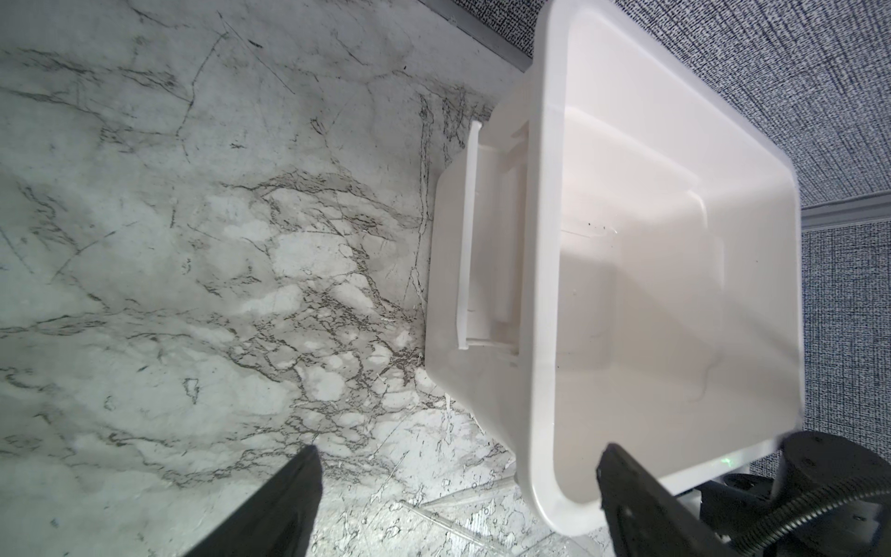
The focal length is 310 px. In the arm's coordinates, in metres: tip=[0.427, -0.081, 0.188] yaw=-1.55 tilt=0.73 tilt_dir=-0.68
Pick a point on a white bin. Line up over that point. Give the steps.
White bin: pixel (614, 300)
Spot straight below the gripper: (342, 368)
Gap right in the image ~ 0.337 m
Gap up in the image ~ 0.055 m
Image right, in the arm's axes = (cos(yaw), sin(yaw)) = (cos(-1.55), sin(-1.55)) = (0.021, -1.000)
Image up, in the arm's axes = (-sin(yaw), cos(yaw)) = (1.000, 0.021)
Move = gap right * image right + gap up * image up = 0.337 * (0.021, -1.000) + 0.055 * (1.000, 0.021) = (0.062, -0.336) m
Target = tip + move = (0.427, -0.081) + (0.062, -0.336) = (0.489, -0.417) m
Distance to move = sqrt(0.062**2 + (-0.336)**2) = 0.342 m
Lined up to begin with (within 0.02 m)? 0.342 >= 0.02, so no
